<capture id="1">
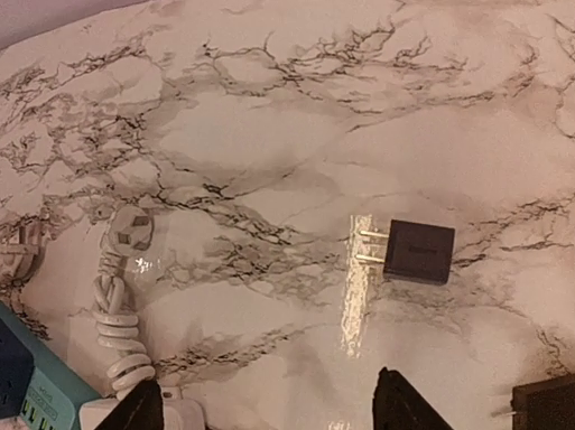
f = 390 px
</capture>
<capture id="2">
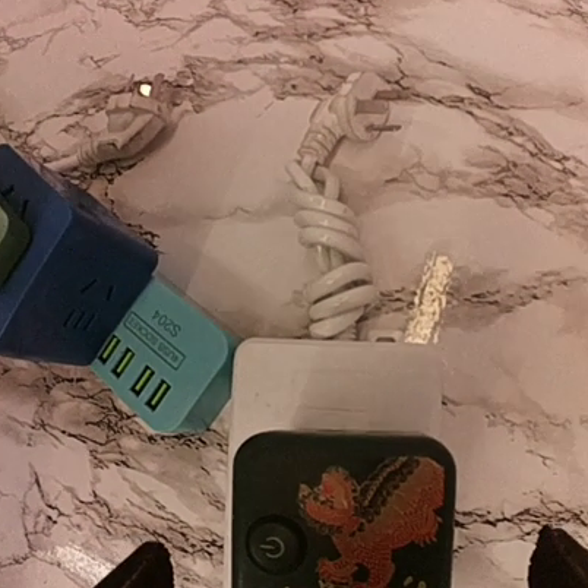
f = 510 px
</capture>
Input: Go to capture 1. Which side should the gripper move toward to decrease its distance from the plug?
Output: Right.
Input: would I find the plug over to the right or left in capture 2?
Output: Left.
